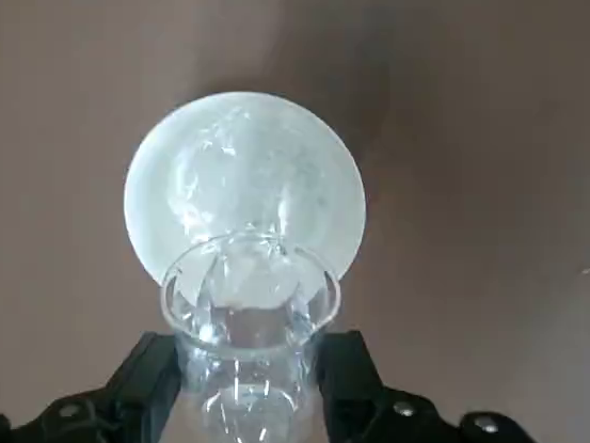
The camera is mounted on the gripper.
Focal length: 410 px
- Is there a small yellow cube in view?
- No.
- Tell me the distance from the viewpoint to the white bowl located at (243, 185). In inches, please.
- Approx. 9.2in.
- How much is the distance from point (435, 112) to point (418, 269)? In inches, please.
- Approx. 3.8in.
